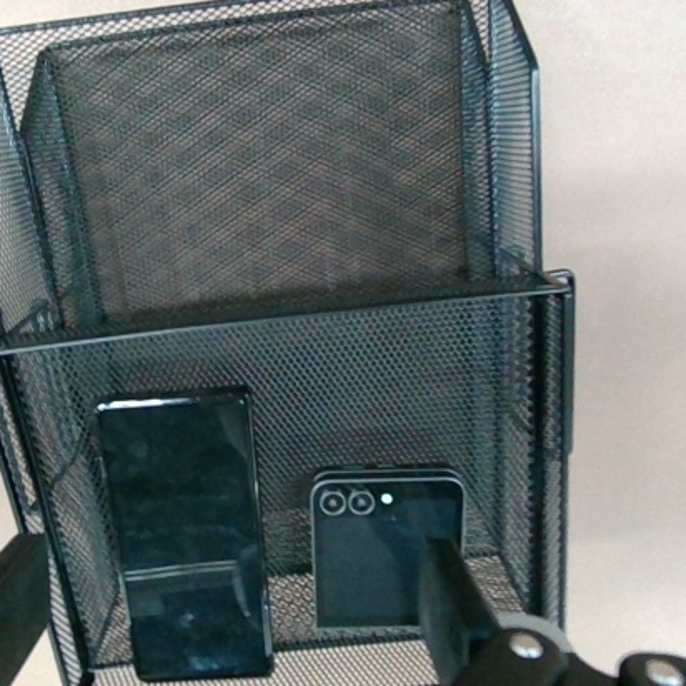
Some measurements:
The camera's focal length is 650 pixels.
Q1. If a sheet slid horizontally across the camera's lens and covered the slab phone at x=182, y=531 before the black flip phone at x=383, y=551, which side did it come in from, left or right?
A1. left

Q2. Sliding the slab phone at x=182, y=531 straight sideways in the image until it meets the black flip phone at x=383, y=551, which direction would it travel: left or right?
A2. right

